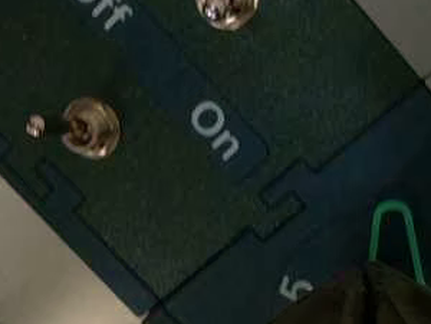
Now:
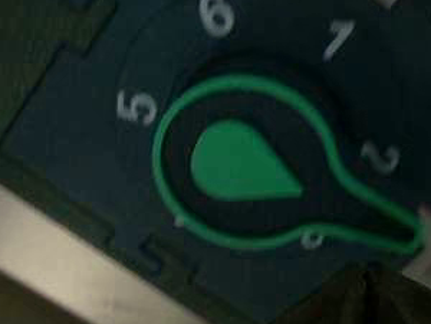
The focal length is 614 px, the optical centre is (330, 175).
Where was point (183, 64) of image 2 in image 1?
[347, 261]
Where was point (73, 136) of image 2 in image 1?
[233, 304]
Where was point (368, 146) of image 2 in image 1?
out of view
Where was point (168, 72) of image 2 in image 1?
[332, 266]
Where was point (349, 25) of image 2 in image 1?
out of view
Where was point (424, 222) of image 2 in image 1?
out of view
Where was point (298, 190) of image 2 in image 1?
out of view
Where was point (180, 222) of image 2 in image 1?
out of view
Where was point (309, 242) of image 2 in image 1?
out of view
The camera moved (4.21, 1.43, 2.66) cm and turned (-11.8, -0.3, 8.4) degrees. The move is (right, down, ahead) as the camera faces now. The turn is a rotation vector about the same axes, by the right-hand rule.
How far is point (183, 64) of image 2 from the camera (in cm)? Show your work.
Same point in image 1: (347, 261)
Lens distortion: small
With the camera's turn undone = (347, 261) rotated by (11.8, 0.3, -8.4) degrees = (353, 131)
Disparity in x = 353 - 183 = 170 px
Pixels from centre = 353 - 330 = 23 px
Depth = (focal length * move right - pixels from centre * move ahead) / disparity = (614 * 4.21 - 23 * 2.66) / 170 = (2584.94 - 61.18) / 170 = 2523.76 / 170 = 14.8 cm
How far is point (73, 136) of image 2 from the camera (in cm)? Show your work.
Same point in image 1: (233, 304)
Lens distortion: small
With the camera's turn undone = (233, 304) rotated by (11.8, 0.3, -8.4) degrees = (249, 188)
Disparity in x = 249 - 73 = 176 px
Pixels from centre = 249 - 330 = -81 px
Depth = (focal length * move right - pixels from centre * move ahead) / disparity = (614 * 4.21 - (-81) * 2.66) / 176 = (2584.94 - (-215.46)) / 176 = 2800.4 / 176 = 15.9 cm
